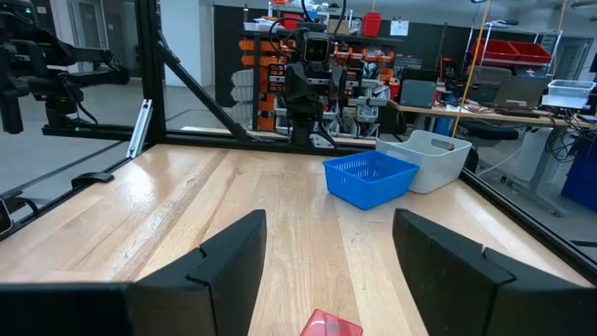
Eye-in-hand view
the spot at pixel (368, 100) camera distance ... 2.266 meters.
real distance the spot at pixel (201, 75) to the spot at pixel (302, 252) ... 5.069 meters.
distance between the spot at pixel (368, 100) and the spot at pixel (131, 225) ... 2.091 meters.
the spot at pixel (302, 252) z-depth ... 0.379 meters.
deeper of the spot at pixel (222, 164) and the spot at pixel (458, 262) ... The spot at pixel (222, 164).
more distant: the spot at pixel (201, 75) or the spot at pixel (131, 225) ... The spot at pixel (201, 75).
